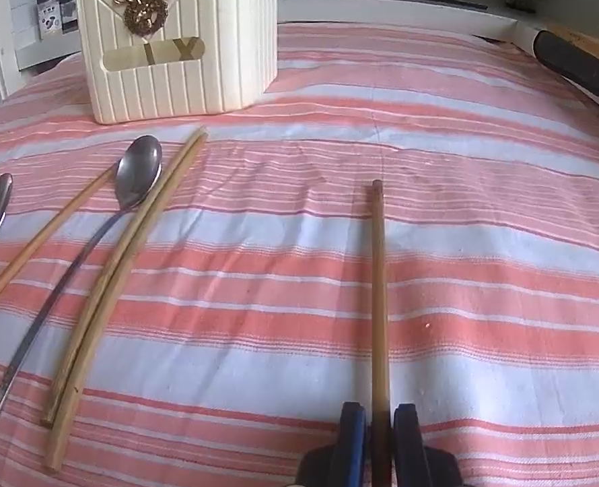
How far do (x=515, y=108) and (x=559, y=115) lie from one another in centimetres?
5.6

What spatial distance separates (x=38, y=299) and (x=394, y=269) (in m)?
0.169

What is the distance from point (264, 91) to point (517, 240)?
0.854 ft

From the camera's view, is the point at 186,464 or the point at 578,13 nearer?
the point at 186,464

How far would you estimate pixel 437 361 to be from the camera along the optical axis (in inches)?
5.24

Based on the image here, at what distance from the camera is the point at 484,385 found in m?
0.123

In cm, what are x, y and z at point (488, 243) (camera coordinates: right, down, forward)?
(8.9, -0.2, 18.2)

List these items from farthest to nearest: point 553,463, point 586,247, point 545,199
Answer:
point 545,199, point 586,247, point 553,463

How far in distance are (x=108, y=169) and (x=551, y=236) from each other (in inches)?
10.68

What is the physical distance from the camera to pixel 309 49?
488 mm

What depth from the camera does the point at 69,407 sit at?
0.407ft

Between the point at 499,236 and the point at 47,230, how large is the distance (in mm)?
245

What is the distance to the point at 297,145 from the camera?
0.873 ft

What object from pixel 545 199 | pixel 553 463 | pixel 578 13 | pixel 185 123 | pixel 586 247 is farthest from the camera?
pixel 578 13

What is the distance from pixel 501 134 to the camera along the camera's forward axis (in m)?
0.284

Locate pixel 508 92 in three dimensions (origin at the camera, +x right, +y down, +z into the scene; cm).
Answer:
(20.8, -16.6, 37.4)

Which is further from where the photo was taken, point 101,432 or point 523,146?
point 523,146

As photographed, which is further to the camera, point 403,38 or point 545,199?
point 403,38

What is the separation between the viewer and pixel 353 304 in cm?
15.9

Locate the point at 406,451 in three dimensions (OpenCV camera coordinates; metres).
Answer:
(0.024, 0.048, 0.085)

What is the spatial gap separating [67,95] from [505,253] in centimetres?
49.6

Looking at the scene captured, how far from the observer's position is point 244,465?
11.0cm

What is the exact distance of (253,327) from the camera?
0.152 metres
